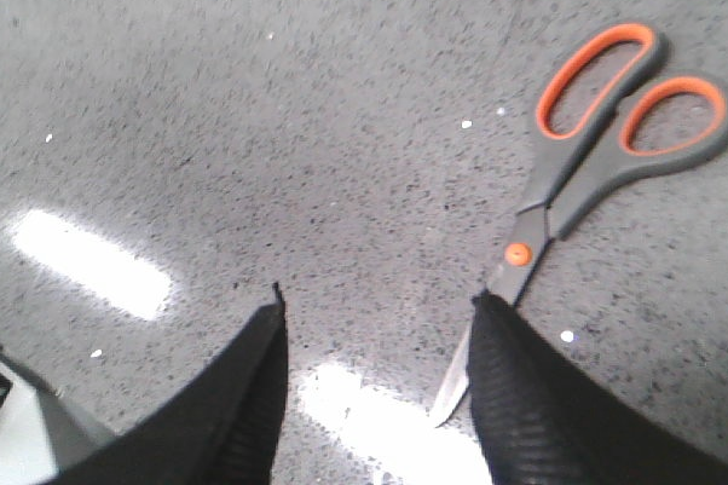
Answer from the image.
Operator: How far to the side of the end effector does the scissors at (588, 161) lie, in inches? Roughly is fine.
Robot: Right by 4 in
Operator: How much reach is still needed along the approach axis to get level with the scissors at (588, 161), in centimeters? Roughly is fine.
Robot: 14 cm
